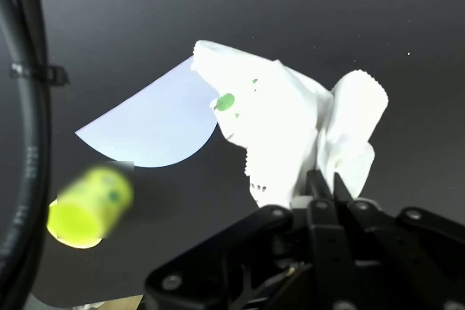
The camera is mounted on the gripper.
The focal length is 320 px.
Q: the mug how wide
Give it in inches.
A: 3.6
